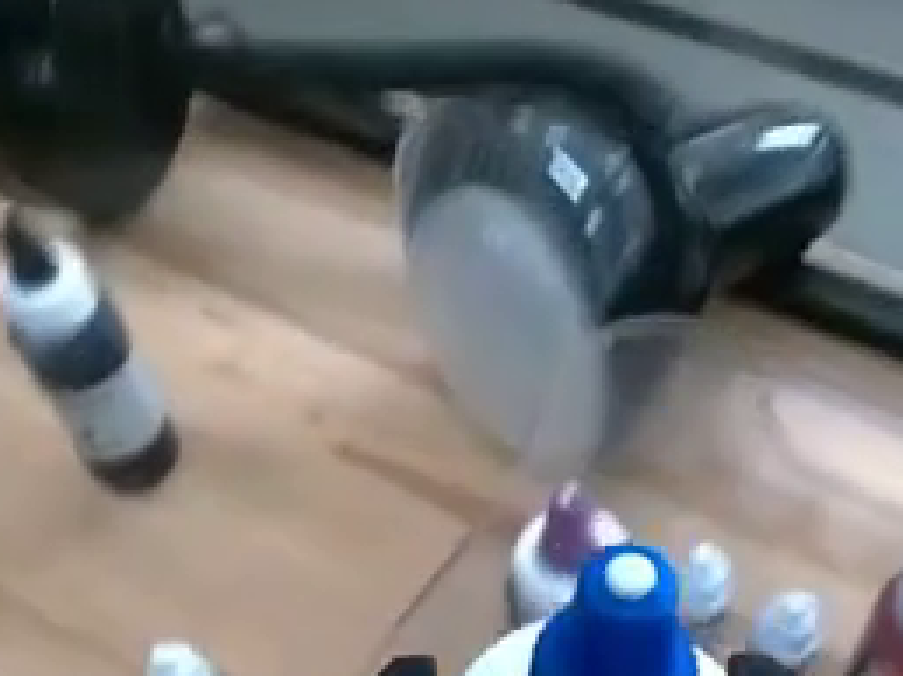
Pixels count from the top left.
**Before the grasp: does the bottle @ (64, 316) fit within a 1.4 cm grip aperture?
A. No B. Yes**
A

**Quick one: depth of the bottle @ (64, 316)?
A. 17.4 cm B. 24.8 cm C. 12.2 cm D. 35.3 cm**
D

